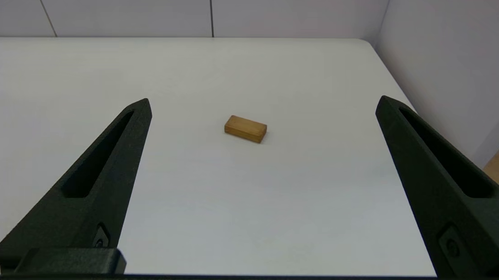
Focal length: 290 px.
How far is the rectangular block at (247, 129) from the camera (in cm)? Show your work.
Actual size ≈ 6.3 cm
Edges: (225, 123), (265, 135)
Apparent size = √((265 − 225)² + (135 − 123)²) = 42 px
Depth = focal length × actual size ÷ apparent size = 290 × 6.3 ÷ 42 = 43.5 cm
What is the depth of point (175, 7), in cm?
65.4
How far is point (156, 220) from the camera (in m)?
0.338
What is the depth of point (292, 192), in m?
0.364
